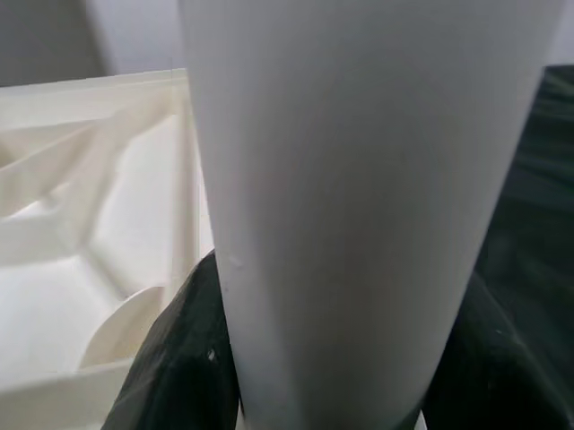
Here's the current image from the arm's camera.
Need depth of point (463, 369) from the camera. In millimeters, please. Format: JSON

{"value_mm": 58}

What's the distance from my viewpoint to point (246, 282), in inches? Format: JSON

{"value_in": 2.2}

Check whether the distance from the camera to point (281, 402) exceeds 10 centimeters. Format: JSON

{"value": false}

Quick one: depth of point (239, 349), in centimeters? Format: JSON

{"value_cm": 6.1}

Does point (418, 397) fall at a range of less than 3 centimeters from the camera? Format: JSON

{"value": false}

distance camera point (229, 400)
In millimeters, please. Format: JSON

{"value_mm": 62}

